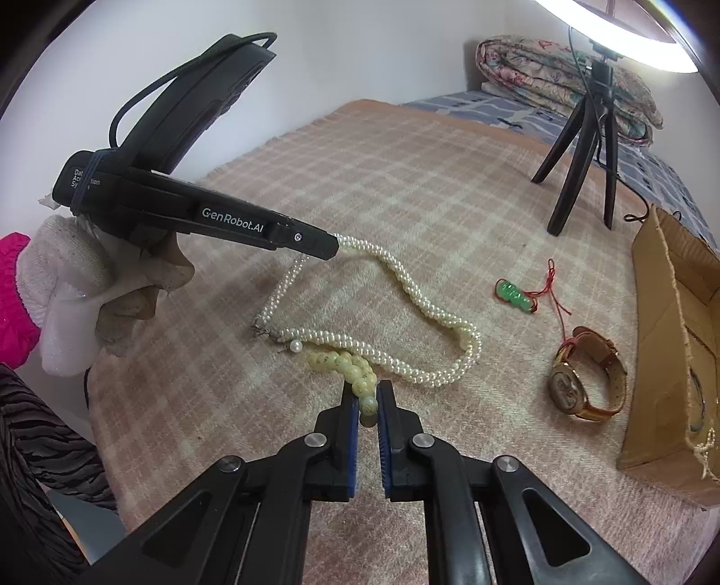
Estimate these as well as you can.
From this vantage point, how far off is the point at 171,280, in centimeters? 12.1 cm
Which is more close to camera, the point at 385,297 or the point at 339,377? the point at 339,377
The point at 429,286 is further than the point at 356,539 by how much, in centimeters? 8.6 cm
